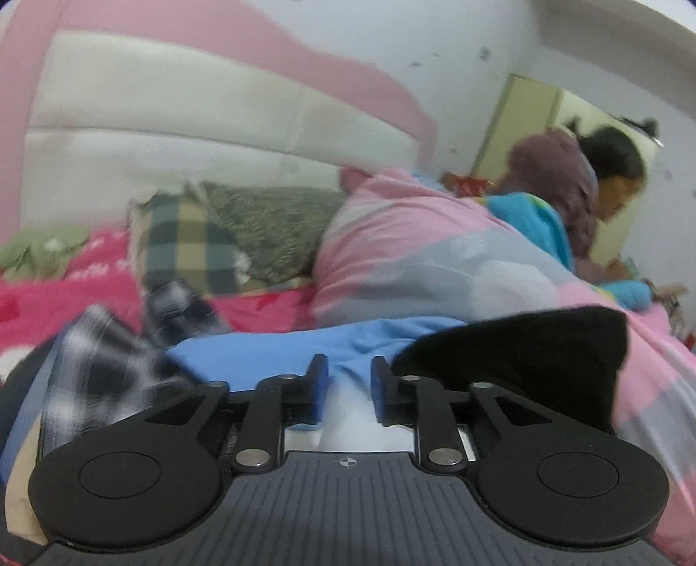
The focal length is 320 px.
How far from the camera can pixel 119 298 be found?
434 millimetres

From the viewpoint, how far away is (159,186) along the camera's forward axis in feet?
1.95

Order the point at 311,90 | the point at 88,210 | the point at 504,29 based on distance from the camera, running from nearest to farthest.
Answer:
the point at 88,210 → the point at 311,90 → the point at 504,29

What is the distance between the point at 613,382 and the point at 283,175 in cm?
83.2

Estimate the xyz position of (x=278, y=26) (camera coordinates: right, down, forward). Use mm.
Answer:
(-170, -645, 595)

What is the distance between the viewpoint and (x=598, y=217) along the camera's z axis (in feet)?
2.02

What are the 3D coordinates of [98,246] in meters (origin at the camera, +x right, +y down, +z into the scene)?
(-0.476, -0.081, 0.484)

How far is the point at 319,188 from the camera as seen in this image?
0.92m

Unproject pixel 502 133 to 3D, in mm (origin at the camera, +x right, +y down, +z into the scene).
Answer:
(976, -978, 1715)

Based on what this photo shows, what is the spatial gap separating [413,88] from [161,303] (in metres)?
1.20

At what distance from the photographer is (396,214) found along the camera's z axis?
0.51m

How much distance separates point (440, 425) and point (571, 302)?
30.7 cm

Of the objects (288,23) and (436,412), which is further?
(288,23)

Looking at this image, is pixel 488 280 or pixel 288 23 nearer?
pixel 488 280

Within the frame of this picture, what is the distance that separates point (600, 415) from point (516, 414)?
278 mm

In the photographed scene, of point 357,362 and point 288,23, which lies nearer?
point 357,362

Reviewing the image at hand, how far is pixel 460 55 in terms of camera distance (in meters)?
1.17

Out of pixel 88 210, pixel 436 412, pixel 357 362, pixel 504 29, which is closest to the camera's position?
pixel 436 412

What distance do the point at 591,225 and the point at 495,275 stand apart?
502 mm

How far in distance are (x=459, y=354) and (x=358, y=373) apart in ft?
0.32

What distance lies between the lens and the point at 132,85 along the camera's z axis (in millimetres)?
436

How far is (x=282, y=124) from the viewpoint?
0.75 meters

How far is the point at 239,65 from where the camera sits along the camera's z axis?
1.919 feet
